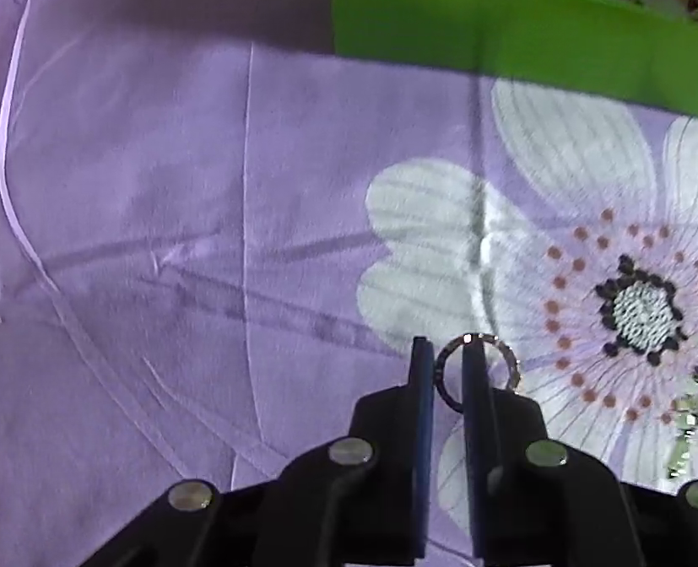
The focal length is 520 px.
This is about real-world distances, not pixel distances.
[INFO] Euclidean pixel (452, 466)–pixel (567, 369): 2.6 in
[INFO] camera proximity pixel (646, 551) vs pixel (157, 412): pixel (646, 551)
[INFO] pixel (349, 288) z distance from camera: 8.7 in
